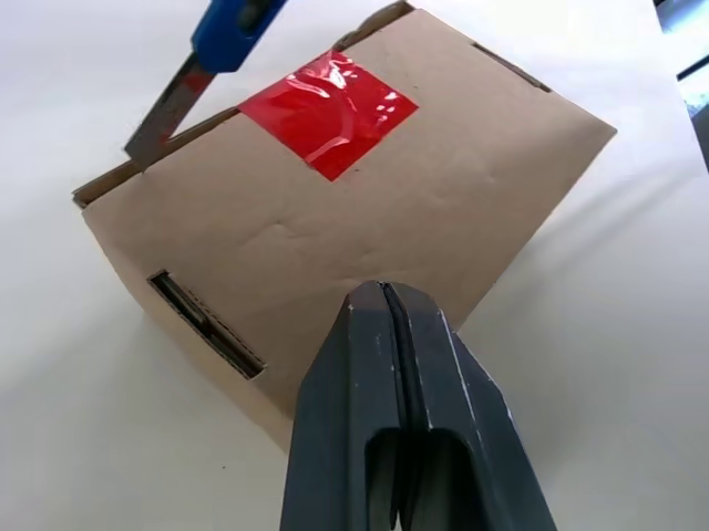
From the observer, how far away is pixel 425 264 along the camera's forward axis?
0.365 feet

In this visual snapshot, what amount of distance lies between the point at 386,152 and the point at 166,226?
0.063 meters

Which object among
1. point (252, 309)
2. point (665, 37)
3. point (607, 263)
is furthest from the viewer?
point (665, 37)

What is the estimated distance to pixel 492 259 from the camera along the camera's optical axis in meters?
0.114

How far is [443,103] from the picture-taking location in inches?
5.47

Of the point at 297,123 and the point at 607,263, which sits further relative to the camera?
the point at 607,263

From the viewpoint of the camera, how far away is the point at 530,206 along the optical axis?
124mm

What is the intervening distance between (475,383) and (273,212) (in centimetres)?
6.8

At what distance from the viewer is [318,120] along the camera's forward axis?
0.128 meters

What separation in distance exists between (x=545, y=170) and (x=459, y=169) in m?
0.027

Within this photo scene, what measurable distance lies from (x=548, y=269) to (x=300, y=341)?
5.13 inches

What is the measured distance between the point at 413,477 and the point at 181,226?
78 millimetres

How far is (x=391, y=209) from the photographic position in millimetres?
117

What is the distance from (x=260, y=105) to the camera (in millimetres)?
127

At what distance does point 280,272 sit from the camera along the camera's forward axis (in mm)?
104

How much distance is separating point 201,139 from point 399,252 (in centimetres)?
6.2

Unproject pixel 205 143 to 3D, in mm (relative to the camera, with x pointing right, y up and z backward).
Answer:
(-40, 33, -118)

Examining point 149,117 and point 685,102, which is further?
point 685,102

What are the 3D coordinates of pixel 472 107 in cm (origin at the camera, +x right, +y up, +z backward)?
(3.8, 5.1, -14.0)

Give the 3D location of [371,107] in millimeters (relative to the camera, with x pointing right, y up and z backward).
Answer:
(5, 49, -133)

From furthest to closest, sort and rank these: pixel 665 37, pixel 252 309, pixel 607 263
pixel 665 37, pixel 607 263, pixel 252 309

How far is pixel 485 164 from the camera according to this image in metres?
0.129

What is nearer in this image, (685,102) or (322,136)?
(322,136)
